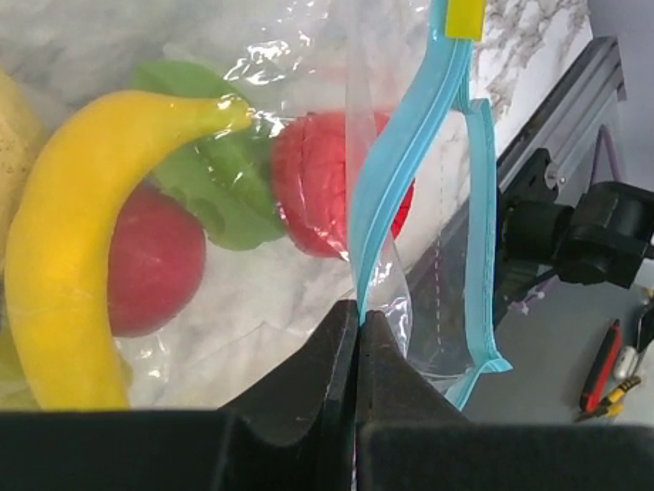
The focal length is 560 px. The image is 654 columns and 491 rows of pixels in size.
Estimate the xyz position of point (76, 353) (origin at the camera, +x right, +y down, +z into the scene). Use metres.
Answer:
(-0.089, 0.038, 0.205)

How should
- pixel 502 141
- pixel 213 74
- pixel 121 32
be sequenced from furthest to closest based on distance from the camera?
pixel 502 141, pixel 213 74, pixel 121 32

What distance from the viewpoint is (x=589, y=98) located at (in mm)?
655

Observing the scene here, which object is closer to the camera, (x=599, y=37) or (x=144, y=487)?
(x=144, y=487)

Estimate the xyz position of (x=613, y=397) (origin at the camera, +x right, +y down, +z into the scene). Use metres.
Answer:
(0.446, 0.237, 0.823)

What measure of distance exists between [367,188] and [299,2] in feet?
0.807

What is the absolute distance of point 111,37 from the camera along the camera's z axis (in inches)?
11.40

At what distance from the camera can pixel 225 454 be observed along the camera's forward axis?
37 millimetres

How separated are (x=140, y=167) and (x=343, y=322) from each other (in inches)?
5.07

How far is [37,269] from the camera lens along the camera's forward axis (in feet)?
0.661

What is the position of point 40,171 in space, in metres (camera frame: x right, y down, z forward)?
(-0.104, -0.027, 0.212)

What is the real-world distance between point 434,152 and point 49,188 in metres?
0.332

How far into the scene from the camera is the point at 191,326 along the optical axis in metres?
0.336

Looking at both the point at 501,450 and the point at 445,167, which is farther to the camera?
the point at 445,167

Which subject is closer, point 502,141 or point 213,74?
point 213,74

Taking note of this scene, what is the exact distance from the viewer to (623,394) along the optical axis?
839mm

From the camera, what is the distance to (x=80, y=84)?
11.16 inches

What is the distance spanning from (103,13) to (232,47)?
0.071m

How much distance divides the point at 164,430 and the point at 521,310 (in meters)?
0.622

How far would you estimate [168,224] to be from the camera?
252 millimetres

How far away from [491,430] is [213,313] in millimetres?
325

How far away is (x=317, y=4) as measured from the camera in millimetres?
353

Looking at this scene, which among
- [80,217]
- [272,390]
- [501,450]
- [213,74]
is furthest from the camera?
[213,74]
